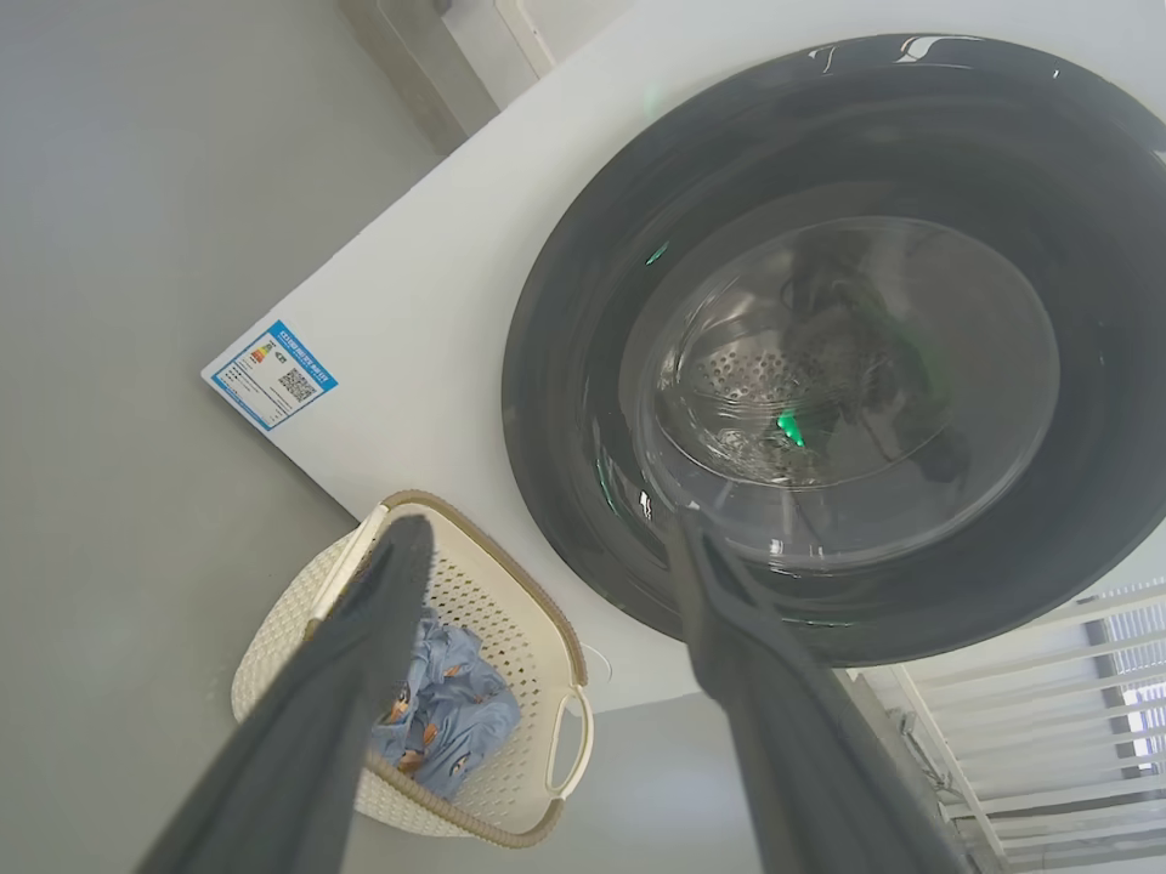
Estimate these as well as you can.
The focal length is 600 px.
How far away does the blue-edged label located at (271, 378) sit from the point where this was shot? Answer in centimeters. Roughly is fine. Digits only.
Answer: 51
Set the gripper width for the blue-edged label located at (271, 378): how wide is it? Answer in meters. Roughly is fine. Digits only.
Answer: 0.07
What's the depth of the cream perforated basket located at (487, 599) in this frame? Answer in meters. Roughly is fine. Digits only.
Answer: 0.62
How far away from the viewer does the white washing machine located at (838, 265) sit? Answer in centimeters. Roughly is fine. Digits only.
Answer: 41
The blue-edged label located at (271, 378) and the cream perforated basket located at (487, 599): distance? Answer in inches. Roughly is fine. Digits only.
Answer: 12
